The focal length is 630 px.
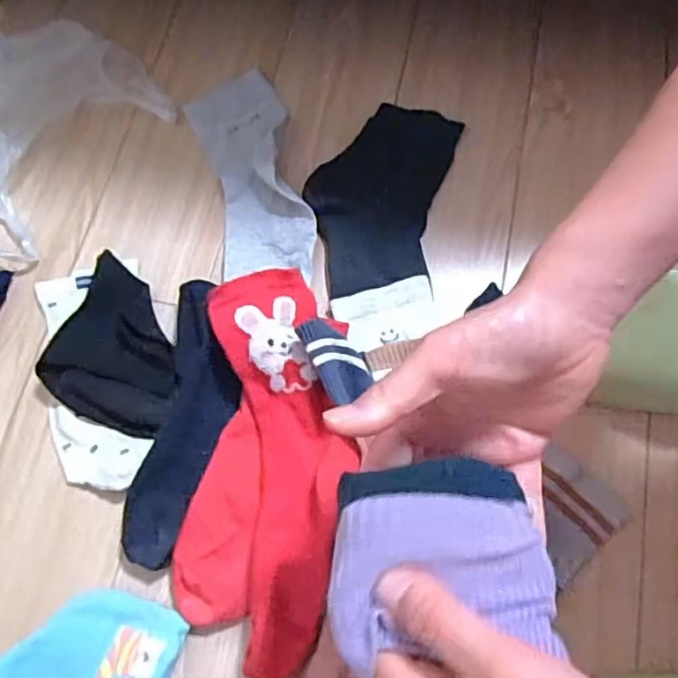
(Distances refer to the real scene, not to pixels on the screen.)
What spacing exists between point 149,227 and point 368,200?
198 mm

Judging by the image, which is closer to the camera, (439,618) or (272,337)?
(439,618)

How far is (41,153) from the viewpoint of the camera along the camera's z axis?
0.568m

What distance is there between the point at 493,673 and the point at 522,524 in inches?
2.73

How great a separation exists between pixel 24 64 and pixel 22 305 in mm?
216

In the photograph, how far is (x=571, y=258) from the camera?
0.970ft

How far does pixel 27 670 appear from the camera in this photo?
1.344 ft

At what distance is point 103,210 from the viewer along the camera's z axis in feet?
1.861

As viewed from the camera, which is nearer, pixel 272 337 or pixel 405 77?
pixel 272 337

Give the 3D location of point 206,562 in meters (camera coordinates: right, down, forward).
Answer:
(-0.093, 0.156, 0.444)

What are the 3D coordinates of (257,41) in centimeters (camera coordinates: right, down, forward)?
(-7.6, -27.8, 58.0)

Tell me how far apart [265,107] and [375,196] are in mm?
141

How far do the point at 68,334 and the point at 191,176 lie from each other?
0.183m

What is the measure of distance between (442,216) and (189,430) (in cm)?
28.4

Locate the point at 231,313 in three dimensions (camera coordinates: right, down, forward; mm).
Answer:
(-81, -20, 469)

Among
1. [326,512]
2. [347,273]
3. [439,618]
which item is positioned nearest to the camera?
[439,618]

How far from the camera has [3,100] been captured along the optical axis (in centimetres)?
54.7

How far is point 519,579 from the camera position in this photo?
0.895 feet

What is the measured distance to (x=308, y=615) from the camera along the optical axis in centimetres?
42.0

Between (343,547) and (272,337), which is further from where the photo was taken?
(272,337)

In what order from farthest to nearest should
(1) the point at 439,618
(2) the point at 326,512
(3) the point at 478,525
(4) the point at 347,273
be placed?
(4) the point at 347,273 > (2) the point at 326,512 > (3) the point at 478,525 > (1) the point at 439,618

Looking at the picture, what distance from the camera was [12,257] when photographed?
531mm

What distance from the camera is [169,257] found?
1.809 feet
